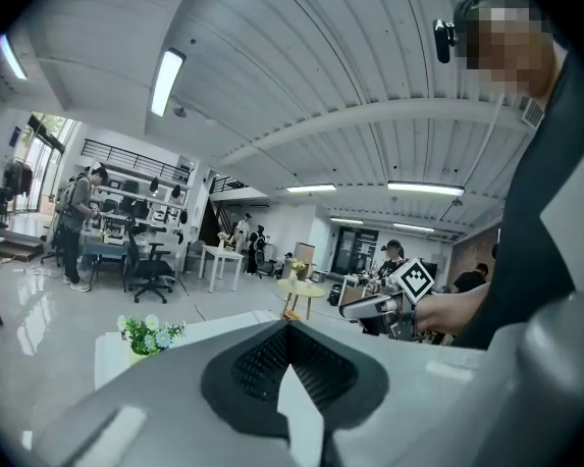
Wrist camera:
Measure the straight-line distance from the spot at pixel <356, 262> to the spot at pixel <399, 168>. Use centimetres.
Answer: Straight line: 326.5 centimetres.
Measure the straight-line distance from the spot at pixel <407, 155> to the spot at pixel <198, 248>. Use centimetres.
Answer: Straight line: 432.1 centimetres.
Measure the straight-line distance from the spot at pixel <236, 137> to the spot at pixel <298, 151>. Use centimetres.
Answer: Straight line: 113.0 centimetres.
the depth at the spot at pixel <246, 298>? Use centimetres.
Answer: The spot at pixel <246, 298> sits about 262.3 centimetres away.
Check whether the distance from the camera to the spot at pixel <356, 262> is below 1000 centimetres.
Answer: yes
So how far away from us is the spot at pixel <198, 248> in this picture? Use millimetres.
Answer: The camera is 3155 millimetres from the spot at pixel <198, 248>.
